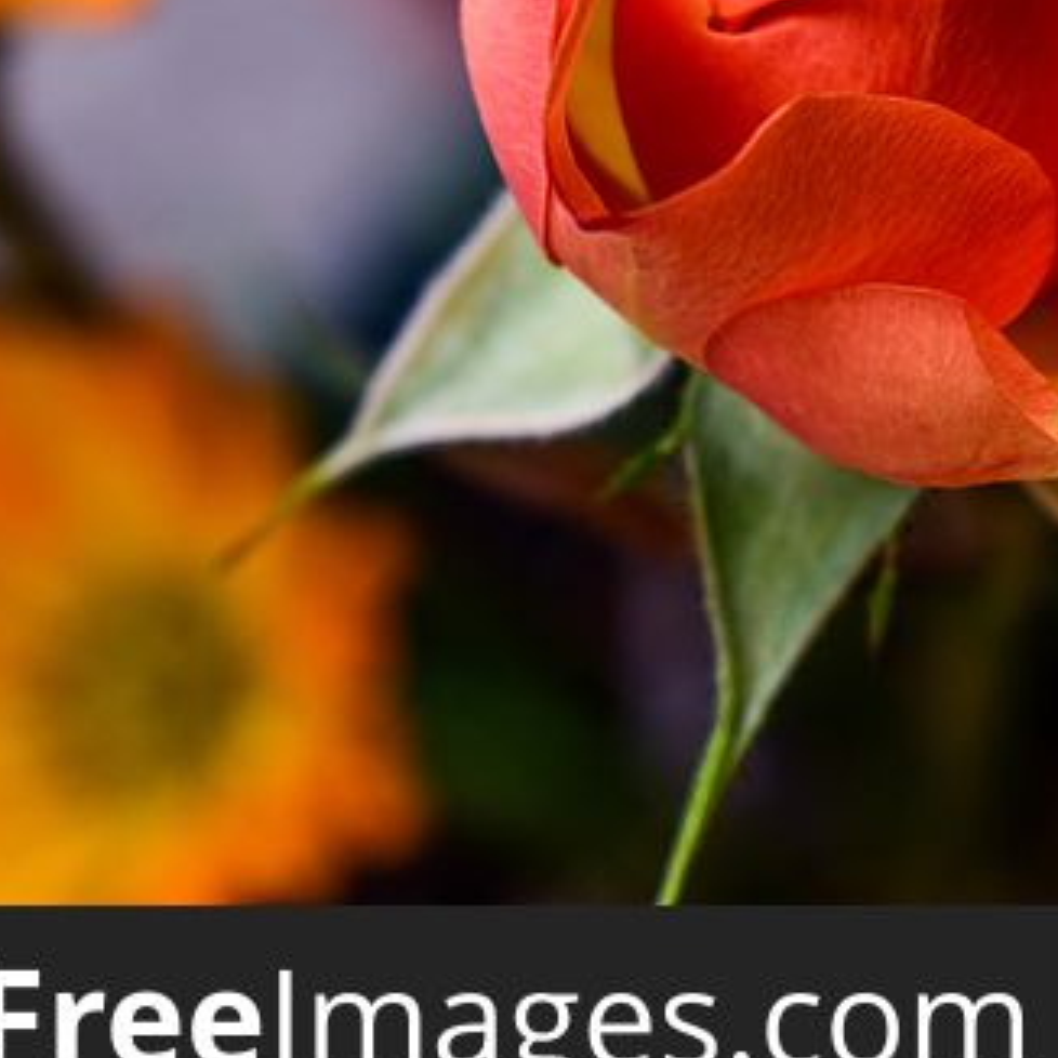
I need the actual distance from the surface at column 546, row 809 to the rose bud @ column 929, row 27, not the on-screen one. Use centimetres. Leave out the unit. 16.9
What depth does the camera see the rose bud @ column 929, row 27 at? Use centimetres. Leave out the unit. 21.9
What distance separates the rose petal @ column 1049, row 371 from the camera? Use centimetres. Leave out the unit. 23.0
